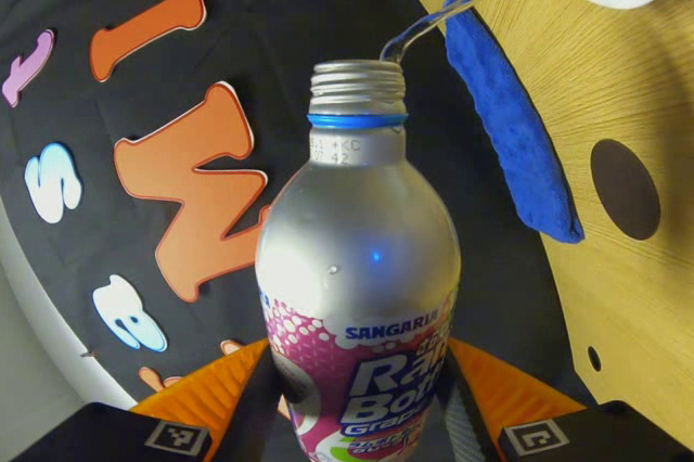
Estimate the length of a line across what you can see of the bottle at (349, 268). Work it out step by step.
Actual span ≈ 5.7 cm
Endpoints: (259, 286), (457, 248)
Apparent span = sqrt((457 - 259)^2 + (286 - 248)^2) = 202 px
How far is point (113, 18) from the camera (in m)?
0.52
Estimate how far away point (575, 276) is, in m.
0.42
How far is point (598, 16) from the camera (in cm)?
15.7
